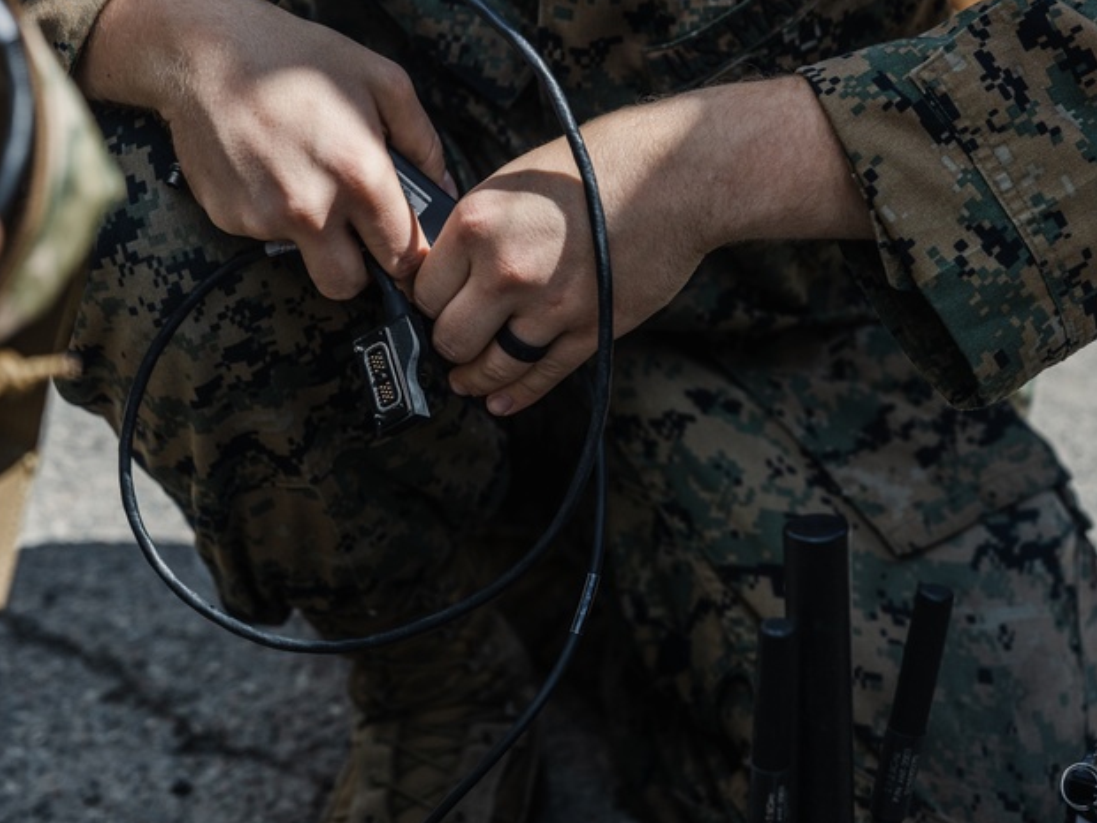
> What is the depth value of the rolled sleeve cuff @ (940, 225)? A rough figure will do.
Around 113 centimetres
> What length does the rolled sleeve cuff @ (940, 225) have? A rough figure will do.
Around 16 centimetres
